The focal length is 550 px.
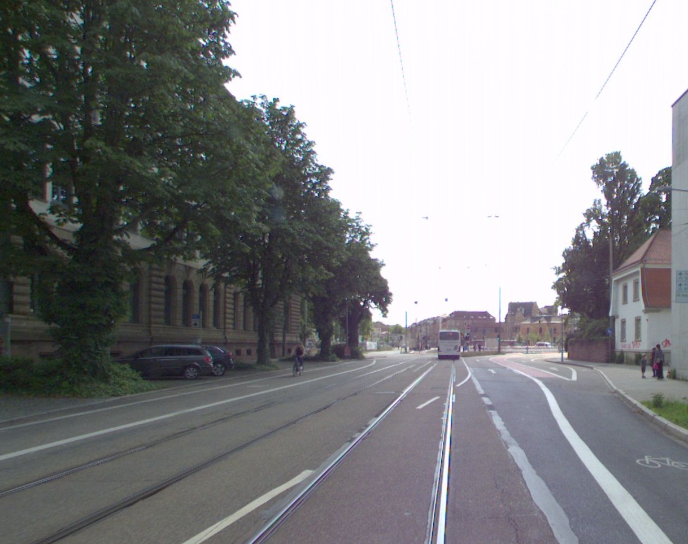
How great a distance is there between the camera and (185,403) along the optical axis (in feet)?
51.2

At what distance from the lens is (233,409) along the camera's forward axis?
44.6ft

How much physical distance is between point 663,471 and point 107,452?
769 centimetres

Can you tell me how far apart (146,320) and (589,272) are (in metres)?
43.8

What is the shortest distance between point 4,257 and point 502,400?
15881 millimetres

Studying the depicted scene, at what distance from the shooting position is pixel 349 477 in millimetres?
6286

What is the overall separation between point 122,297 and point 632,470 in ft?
55.6

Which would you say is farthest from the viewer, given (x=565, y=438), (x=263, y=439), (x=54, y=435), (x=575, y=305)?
(x=575, y=305)

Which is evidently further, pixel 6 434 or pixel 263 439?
pixel 6 434

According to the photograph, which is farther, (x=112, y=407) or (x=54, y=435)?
(x=112, y=407)

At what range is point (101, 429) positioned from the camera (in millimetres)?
11064

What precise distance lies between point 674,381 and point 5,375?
79.3ft

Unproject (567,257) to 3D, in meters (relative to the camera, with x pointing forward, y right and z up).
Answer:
(61.96, 26.88, 1.88)

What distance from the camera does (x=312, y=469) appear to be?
6766 millimetres

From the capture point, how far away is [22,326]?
25.0 m

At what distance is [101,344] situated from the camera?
1921 centimetres

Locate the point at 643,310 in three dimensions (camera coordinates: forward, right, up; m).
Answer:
(38.50, 23.24, -2.77)

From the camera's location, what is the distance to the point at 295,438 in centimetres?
906

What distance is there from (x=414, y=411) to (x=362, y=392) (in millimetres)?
5029

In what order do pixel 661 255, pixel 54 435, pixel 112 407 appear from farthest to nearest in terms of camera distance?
pixel 661 255
pixel 112 407
pixel 54 435

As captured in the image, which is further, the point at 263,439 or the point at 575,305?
the point at 575,305

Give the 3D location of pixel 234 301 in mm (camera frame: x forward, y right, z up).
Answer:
(46687, -7934, -2519)

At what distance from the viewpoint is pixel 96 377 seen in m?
18.8
